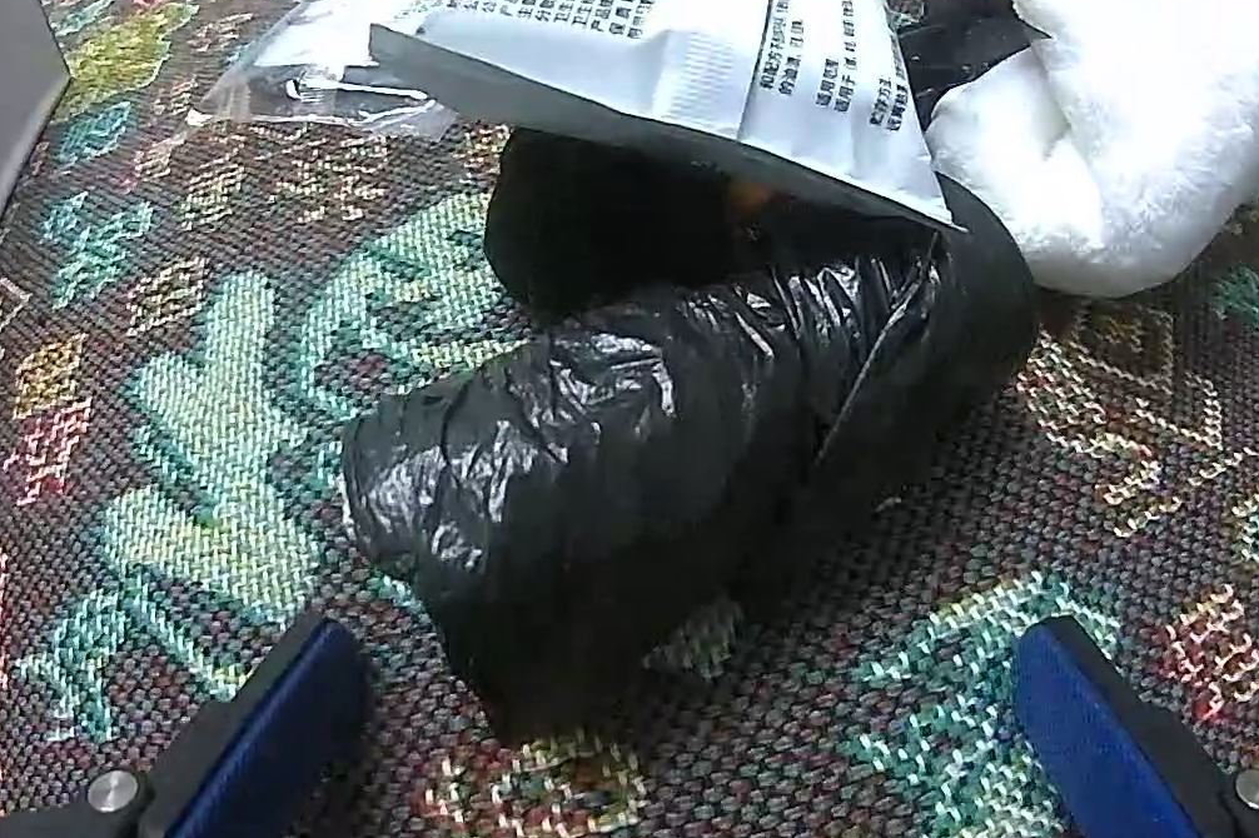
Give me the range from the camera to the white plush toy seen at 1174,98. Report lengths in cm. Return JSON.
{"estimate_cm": 10.9}

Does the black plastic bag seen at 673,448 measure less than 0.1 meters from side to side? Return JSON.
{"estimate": true}

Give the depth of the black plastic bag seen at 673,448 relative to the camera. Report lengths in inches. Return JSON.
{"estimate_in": 3.5}

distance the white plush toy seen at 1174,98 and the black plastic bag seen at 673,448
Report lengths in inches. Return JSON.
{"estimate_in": 4.2}

